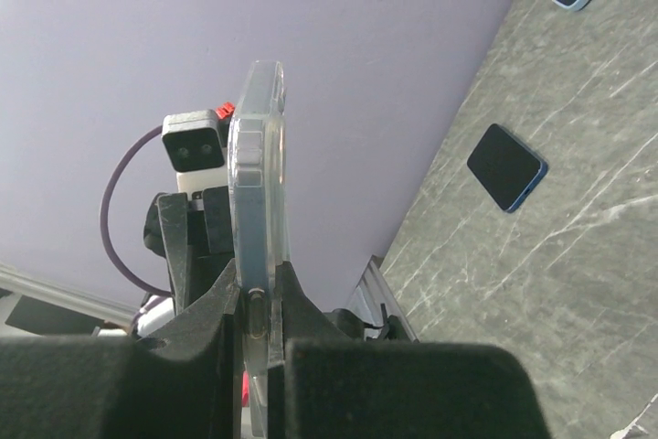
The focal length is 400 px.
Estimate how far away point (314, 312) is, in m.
0.093
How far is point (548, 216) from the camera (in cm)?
41.7
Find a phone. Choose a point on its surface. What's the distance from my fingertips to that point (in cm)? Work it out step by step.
Where the fingertips would meet: pixel (262, 267), depth ≈ 14.9 cm
Phone: pixel (508, 168), depth ≈ 49.6 cm
Ahead = object depth − fingertip depth = 49.6 − 14.9 = 34.7 cm
Right of the fingertips ≈ 29.7 cm
Down from the fingertips ≈ -8.0 cm
Distance = √(ahead² + right² + down²) = √(34.7² + 29.7² + (-8.0)²) = 46.4 cm
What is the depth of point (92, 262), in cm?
83.1
